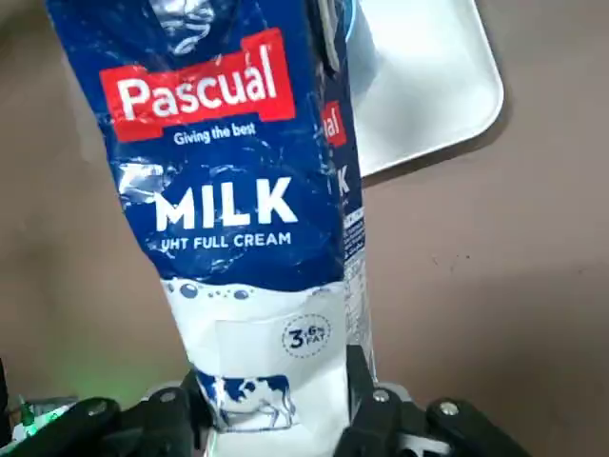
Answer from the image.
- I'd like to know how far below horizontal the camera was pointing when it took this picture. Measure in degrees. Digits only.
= 65
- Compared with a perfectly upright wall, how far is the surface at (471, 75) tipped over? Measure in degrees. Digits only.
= 84
